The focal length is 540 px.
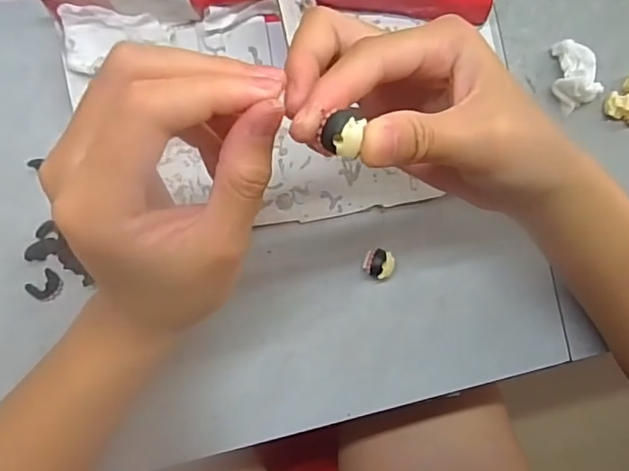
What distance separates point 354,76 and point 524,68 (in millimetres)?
181

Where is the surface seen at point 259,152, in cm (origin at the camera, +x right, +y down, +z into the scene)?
(-1.8, -2.7, 18.5)

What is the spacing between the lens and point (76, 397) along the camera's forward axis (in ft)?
0.795

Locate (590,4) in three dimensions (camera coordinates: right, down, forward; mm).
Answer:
(173, -144, 324)

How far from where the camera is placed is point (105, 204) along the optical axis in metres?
0.176

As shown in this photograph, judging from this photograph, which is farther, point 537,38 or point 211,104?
point 537,38

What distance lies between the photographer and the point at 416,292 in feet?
1.016

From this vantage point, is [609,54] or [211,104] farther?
[609,54]

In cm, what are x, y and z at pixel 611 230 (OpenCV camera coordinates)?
(14.2, -0.3, 24.2)

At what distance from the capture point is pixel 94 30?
0.304 metres

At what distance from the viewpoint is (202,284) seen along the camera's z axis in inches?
8.12

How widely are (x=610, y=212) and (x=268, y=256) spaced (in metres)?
0.179

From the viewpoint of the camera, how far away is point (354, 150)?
0.181m

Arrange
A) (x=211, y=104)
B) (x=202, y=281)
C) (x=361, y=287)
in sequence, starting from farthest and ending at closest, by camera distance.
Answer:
(x=361, y=287), (x=202, y=281), (x=211, y=104)

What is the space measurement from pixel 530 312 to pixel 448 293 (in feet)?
0.174

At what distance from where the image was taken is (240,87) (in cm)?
17.6

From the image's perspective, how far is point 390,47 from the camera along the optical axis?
0.644 ft

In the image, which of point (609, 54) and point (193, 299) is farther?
point (609, 54)

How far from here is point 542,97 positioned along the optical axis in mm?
319

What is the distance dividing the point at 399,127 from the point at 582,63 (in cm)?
18.9

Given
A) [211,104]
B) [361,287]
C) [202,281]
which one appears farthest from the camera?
[361,287]

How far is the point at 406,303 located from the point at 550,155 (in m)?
0.120
